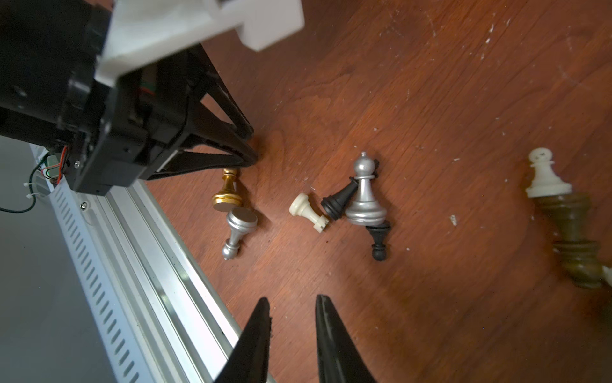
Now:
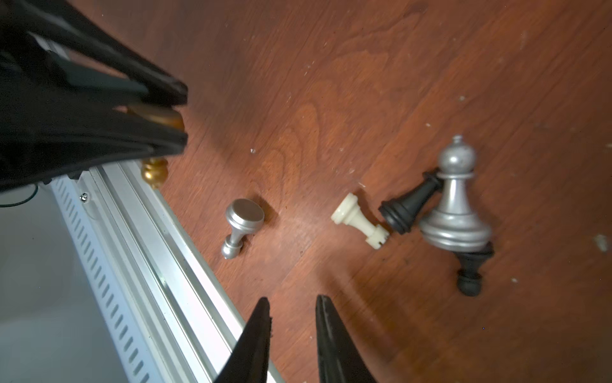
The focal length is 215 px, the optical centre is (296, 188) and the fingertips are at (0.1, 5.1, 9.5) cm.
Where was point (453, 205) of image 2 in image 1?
[363, 196]
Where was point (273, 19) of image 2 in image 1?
[253, 70]
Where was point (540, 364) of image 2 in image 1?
[423, 305]
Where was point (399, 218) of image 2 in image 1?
[332, 208]
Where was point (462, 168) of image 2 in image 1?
[367, 172]
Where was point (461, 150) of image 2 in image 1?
[364, 160]
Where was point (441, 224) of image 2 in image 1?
[357, 208]
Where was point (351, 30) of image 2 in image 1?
[306, 81]
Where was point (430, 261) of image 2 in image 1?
[357, 240]
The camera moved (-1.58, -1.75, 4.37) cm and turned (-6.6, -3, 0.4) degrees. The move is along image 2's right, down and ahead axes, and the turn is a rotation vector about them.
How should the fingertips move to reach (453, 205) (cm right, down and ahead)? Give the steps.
Match in image 1: (363, 196)
Lens distortion: small
With the camera's turn undone = (363, 196) rotated by (6.6, 3, -0.4) degrees = (376, 171)
Parallax in x = 376 − 453 = -77 px
Pixels from centre = 376 − 296 = 80 px
Depth = (focal length × move right − pixels from centre × move ahead) / parallax = (215 × (-1.58) − 80 × 4.37) / (-77) = (-339.7 − 349.6) / (-77) = -689.3 / (-77) = 9.0 cm
Right of the camera = (x − centre x) × depth / focal length = (453 − 296) × 9.0 / 215 = 6.6 cm
Down from the camera = (y − centre y) × depth / focal length = (205 − 188) × 9.0 / 215 = 0.7 cm
Offset = (right, down, depth) − fingertips = (6.6, 0.7, 9.0) − (0.1, 5.1, 9.5) = (6.5, -4.4, -0.5) cm
Between the fingers? no
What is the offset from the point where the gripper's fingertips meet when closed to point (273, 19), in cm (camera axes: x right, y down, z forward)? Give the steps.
Match in image 1: (253, 70)
Lens distortion: small
With the camera's turn undone = (253, 70) rotated by (6.6, 3, -0.4) degrees = (261, 37)
Parallax in y = 37 − 19 = 18 px
Pixels from centre = 37 − 188 = -151 px
Depth = (focal length × move down − pixels from centre × move ahead) / parallax = (215 × (-1.75) − (-151) × 4.37) / 18 = (-376.25 − (-659.87)) / 18 = 283.62 / 18 = 15.8 cm
Right of the camera ≈ -1.7 cm
Down from the camera ≈ -11.6 cm
Offset = (right, down, depth) − fingertips = (-1.7, -11.6, 15.8) − (0.1, 5.1, 9.5) = (-1.8, -16.7, 6.3) cm
Between the fingers? no
